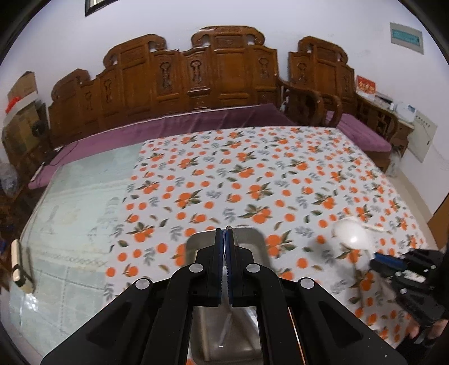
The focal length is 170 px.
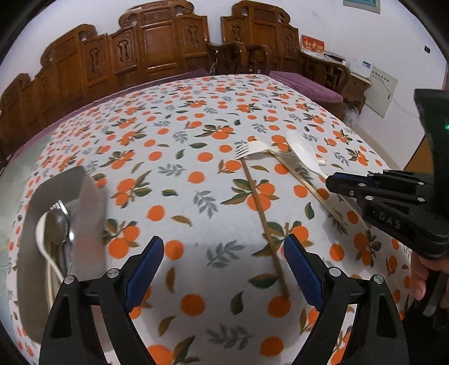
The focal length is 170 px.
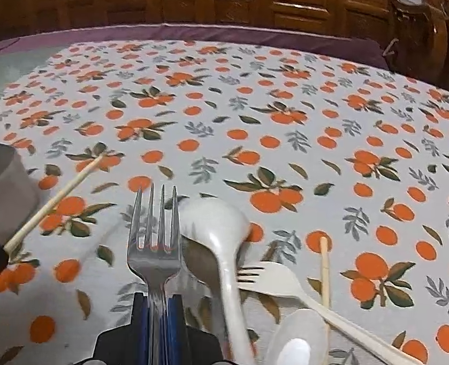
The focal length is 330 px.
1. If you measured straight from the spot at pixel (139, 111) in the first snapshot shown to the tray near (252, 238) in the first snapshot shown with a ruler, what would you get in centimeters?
approximately 124.4 centimeters
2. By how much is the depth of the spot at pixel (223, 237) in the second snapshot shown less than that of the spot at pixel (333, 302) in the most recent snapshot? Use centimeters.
3.2 centimeters
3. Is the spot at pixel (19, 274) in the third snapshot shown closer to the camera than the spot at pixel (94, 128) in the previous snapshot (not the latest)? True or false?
true
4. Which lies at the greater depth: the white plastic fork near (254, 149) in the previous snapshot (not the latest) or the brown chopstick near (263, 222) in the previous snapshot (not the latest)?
the white plastic fork
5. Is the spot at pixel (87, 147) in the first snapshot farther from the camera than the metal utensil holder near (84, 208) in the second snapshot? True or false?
true
